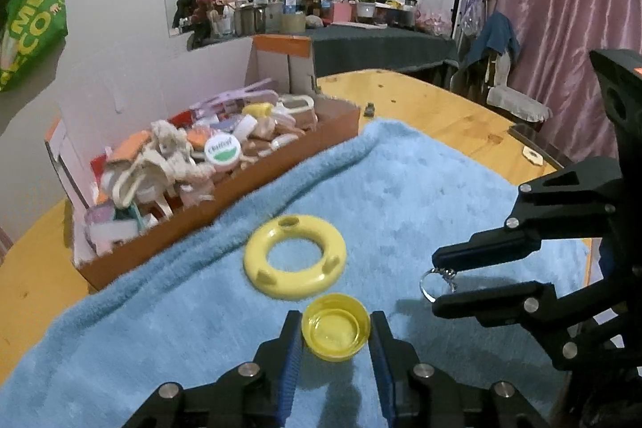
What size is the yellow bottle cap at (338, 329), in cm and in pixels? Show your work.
Physical size ≈ 3.0 cm
Edges: (311, 303), (359, 350)
Apparent size = √((359 − 311)² + (350 − 303)²) = 67 px
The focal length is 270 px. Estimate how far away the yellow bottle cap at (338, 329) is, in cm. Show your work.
Distance from the camera = focal length × physical size ÷ apparent size = 270 × 3.0 ÷ 67 = 12.1 cm
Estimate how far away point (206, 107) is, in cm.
26.1
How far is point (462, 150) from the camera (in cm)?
30.8
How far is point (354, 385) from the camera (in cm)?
13.6
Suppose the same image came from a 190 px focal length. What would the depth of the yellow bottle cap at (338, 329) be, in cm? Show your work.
Distance from the camera = focal length × physical size ÷ apparent size = 190 × 3.0 ÷ 67 = 8.5 cm
